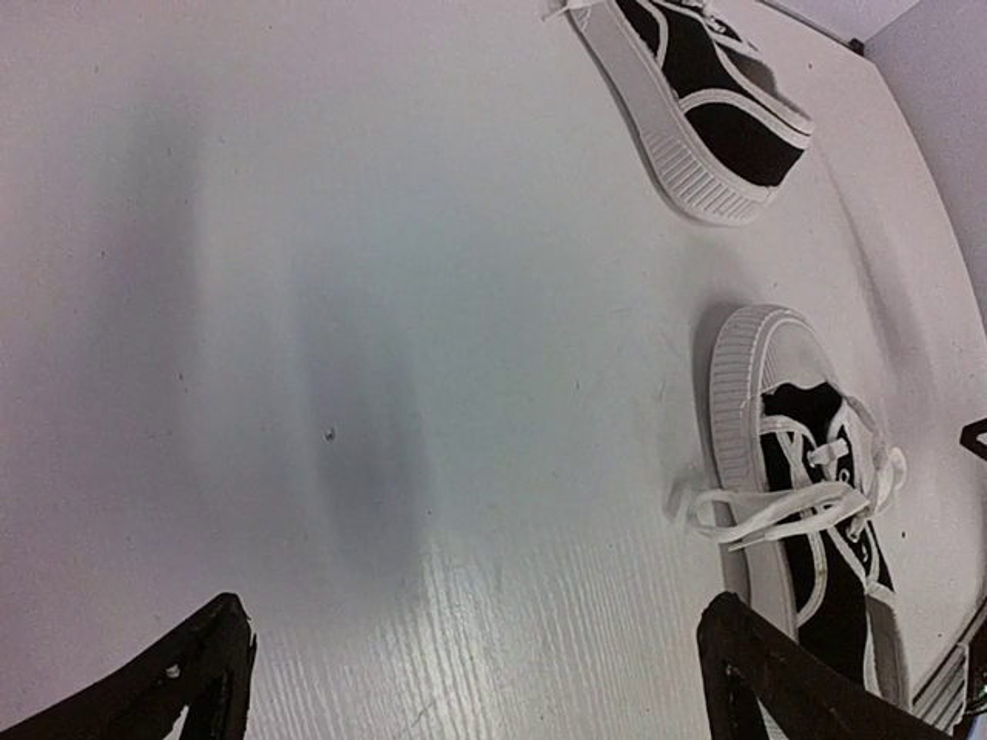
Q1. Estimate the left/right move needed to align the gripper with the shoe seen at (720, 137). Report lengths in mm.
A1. Best guess: 125 millimetres right.

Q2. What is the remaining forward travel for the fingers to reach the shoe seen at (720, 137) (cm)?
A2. Looks like 20.4 centimetres.

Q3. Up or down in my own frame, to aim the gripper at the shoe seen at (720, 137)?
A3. The gripper should go up.

